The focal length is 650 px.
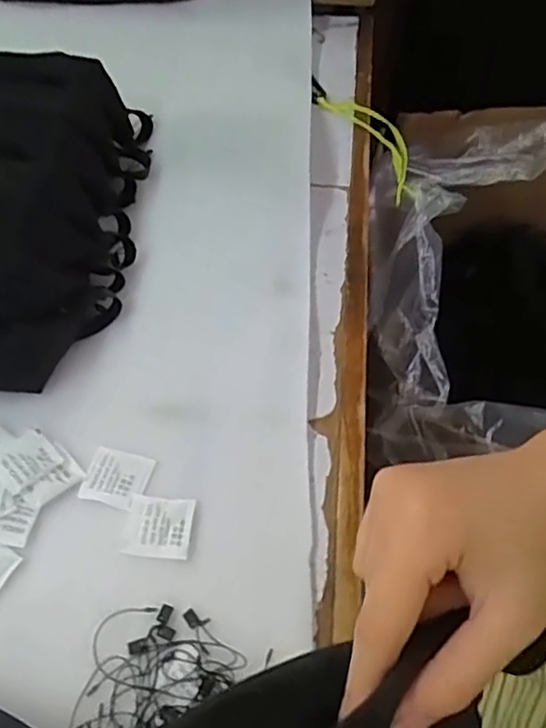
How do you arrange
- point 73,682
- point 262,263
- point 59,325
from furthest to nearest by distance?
point 262,263, point 59,325, point 73,682

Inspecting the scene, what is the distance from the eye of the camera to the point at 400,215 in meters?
0.762

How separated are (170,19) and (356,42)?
0.235 meters

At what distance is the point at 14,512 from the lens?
43.0cm

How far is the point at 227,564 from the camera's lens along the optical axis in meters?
0.423

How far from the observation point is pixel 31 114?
1.764 feet

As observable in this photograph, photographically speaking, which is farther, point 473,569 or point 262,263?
point 262,263

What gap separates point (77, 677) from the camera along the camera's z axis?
15.02 inches

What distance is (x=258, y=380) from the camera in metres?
0.508

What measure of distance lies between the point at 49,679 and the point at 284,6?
0.736m

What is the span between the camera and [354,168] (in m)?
0.650

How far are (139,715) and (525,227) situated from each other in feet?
3.225

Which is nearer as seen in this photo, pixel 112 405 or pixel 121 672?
pixel 121 672

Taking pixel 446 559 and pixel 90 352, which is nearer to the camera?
pixel 446 559

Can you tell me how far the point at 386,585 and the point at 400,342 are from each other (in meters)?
0.507

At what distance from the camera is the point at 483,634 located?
0.235m

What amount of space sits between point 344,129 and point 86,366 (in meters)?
0.391

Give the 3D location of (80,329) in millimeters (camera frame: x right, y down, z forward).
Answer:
(-153, -27, 510)

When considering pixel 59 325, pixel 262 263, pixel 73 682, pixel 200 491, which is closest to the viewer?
pixel 73 682

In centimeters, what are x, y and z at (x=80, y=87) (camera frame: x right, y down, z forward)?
(-17.6, -25.3, 57.5)

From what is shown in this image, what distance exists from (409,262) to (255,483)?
42.9 centimetres

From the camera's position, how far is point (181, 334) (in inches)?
20.64

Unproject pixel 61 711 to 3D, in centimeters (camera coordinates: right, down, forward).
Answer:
(-11.8, 19.3, 37.1)
